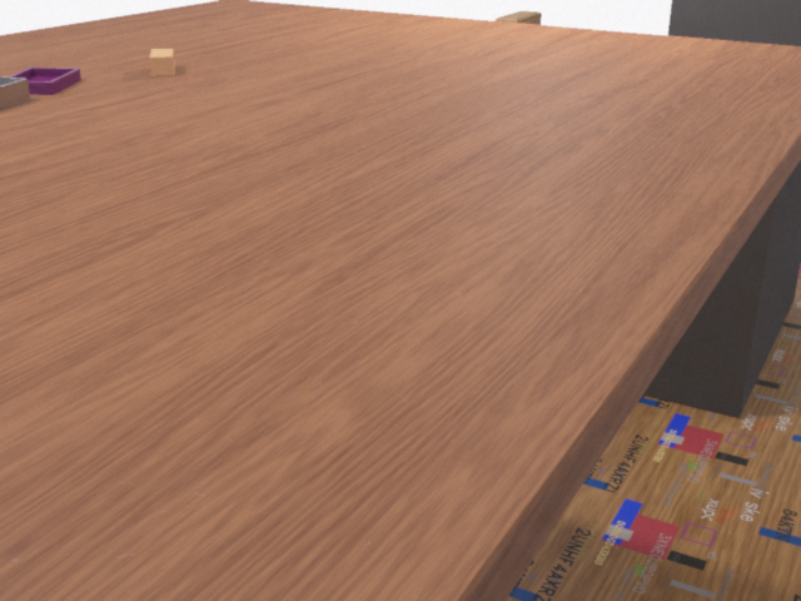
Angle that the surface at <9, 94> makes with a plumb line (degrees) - 0 deg
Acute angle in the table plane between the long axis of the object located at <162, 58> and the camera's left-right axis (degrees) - 79 deg
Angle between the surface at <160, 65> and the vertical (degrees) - 0 deg
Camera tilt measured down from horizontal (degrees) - 23 deg
